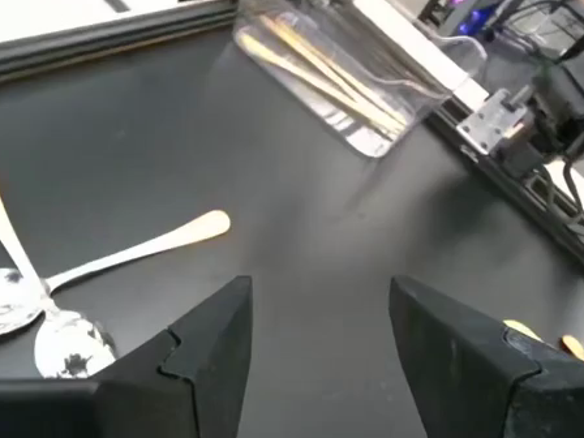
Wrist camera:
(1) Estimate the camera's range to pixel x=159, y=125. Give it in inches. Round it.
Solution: 15 inches, roughly.
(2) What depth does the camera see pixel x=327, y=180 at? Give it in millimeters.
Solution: The depth is 425 millimeters.
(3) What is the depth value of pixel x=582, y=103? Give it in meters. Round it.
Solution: It's about 0.43 meters away.
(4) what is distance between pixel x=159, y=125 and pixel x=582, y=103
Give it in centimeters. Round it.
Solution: That's roughly 42 centimeters.
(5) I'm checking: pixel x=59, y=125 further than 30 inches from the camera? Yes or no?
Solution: no
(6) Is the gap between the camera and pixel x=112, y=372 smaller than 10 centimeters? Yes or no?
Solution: yes
